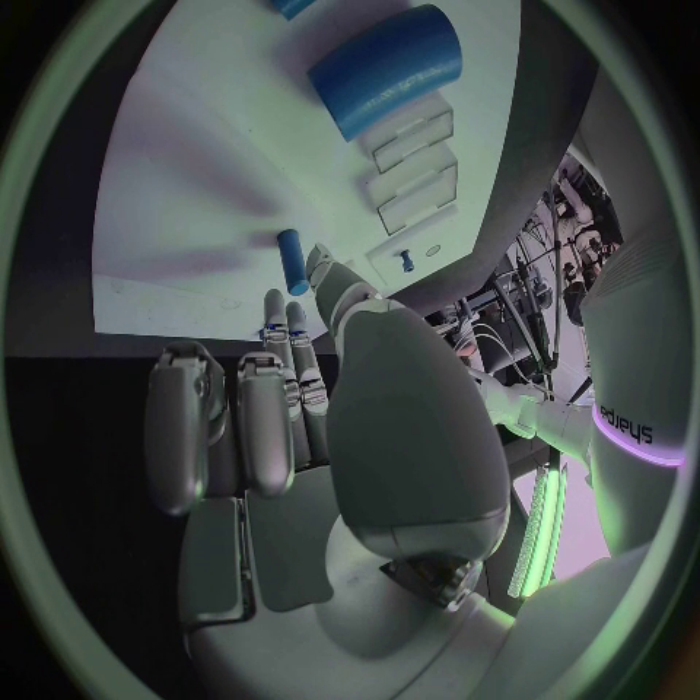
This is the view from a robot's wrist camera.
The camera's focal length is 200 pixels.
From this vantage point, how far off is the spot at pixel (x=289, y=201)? 119 mm
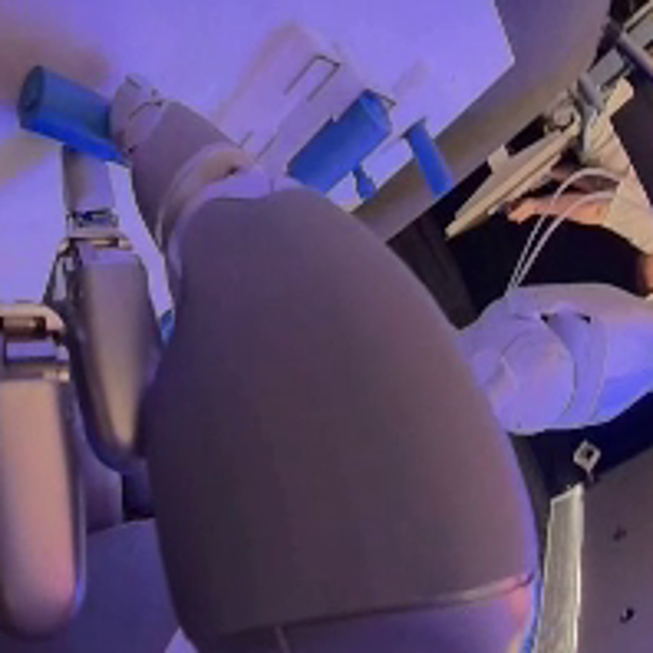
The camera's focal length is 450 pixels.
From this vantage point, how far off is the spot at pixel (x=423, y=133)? 299 mm
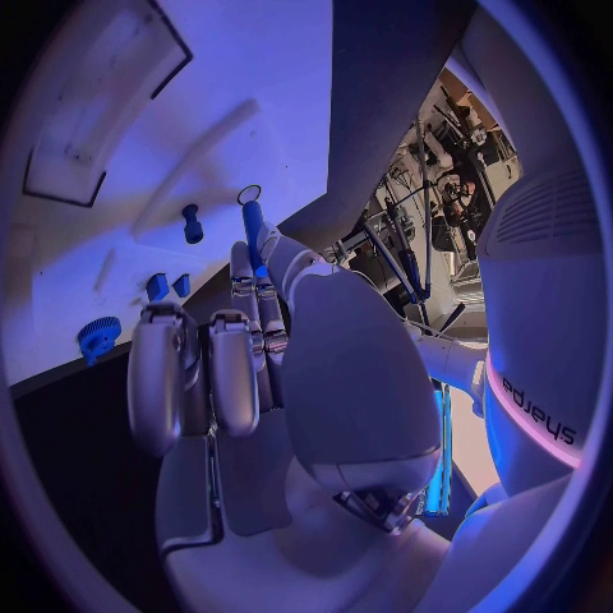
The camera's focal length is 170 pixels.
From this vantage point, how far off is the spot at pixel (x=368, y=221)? 570 mm
